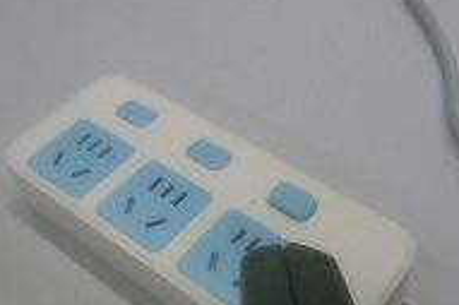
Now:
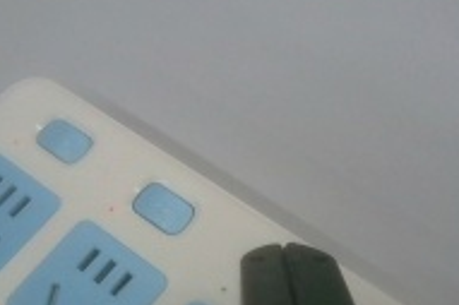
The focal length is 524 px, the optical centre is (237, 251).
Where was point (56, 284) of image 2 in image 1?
[132, 198]
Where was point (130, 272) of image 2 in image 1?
[186, 191]
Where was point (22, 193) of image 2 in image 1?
[106, 144]
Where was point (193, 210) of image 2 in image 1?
[230, 156]
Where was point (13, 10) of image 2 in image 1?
[85, 42]
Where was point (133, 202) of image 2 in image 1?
[187, 151]
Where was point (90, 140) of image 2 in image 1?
[155, 113]
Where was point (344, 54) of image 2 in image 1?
[334, 76]
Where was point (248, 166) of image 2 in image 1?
[264, 146]
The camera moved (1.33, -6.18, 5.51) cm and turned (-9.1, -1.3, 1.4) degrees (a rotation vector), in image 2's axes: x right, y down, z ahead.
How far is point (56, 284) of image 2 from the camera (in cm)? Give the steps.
Same point in image 1: (132, 198)
Lens distortion: small
With the camera's turn undone = (132, 198) rotated by (9.1, 1.3, -1.4) degrees = (139, 115)
Parallax in y = 115 - 284 = -169 px
Pixels from centre = 115 - 251 = -136 px
Depth = (focal length * move down - pixels from centre * move ahead) / parallax = (524 * (-6.18) - (-136) * 5.51) / (-169) = (-3238.32 - (-749.36)) / (-169) = -2488.96 / (-169) = 14.7 cm
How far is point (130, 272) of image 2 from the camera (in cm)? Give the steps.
Same point in image 1: (186, 191)
Lens distortion: small
With the camera's turn undone = (186, 191) rotated by (9.1, 1.3, -1.4) degrees = (194, 106)
Parallax in y = 106 - 272 = -166 px
Pixels from centre = 106 - 251 = -145 px
Depth = (focal length * move down - pixels from centre * move ahead) / parallax = (524 * (-6.18) - (-145) * 5.51) / (-166) = (-3238.32 - (-798.95)) / (-166) = -2439.37 / (-166) = 14.7 cm
